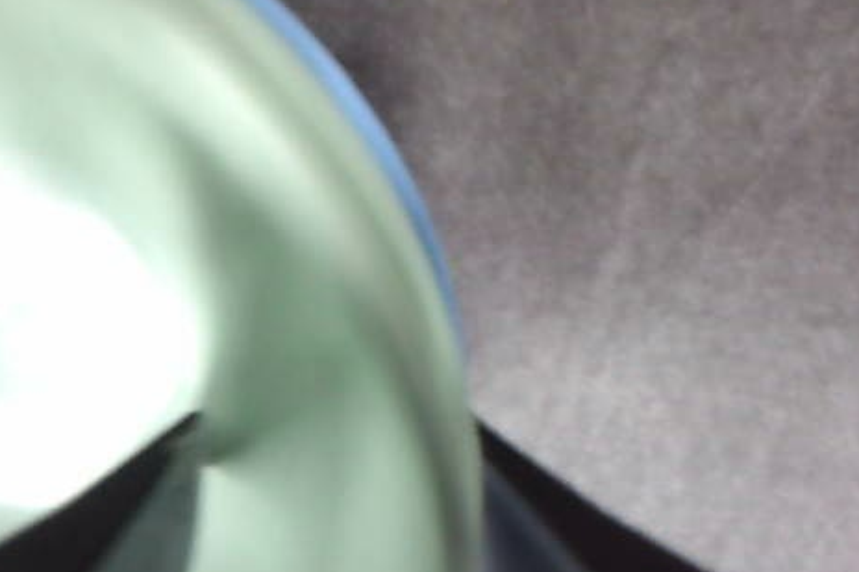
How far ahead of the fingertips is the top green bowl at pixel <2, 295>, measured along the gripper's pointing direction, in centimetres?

2.5

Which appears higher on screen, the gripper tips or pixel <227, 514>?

The gripper tips

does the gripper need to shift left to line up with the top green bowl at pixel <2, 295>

Yes

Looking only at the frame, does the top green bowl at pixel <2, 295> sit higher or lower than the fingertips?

Higher

